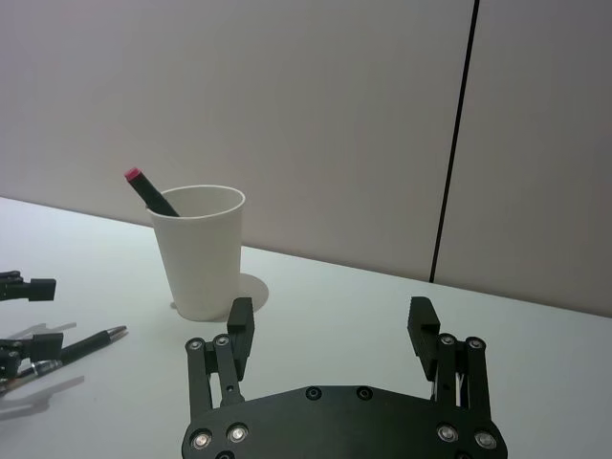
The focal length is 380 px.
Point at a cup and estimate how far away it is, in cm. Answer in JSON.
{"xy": [204, 253], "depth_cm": 32.1}
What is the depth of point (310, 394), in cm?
12.4
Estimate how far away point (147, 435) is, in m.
0.249
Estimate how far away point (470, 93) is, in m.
0.350
